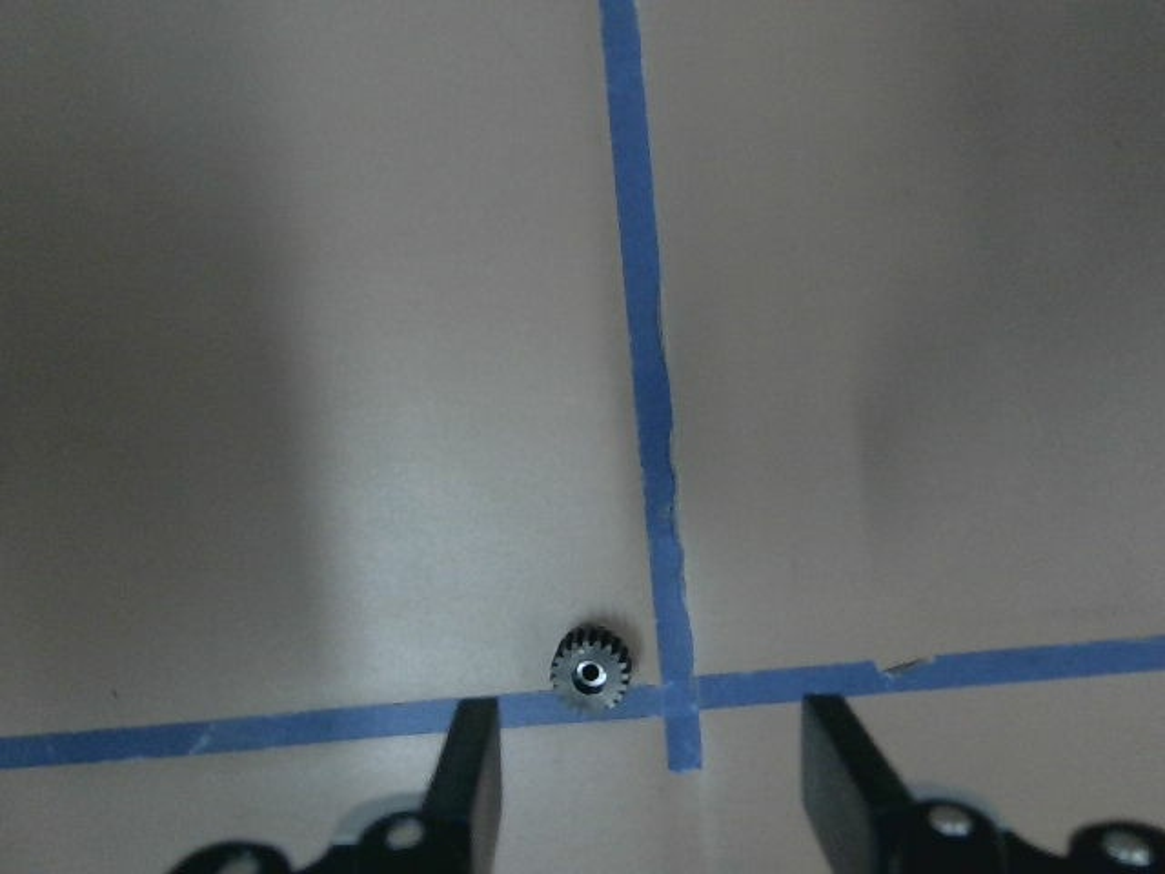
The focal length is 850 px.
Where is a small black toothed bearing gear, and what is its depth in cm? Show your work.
Pixel: (592, 660)
Edge pixels: (574, 705), (610, 631)
Size in pixels = √((610 − 574)² + (705 − 631)²) = 82 px
Physical size ≈ 2.4 cm
Depth = focal length × physical size / size in pixels = 850 × 2.4 / 82 = 24.9 cm
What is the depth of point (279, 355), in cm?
23.3
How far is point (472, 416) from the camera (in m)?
0.23
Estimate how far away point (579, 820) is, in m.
0.24
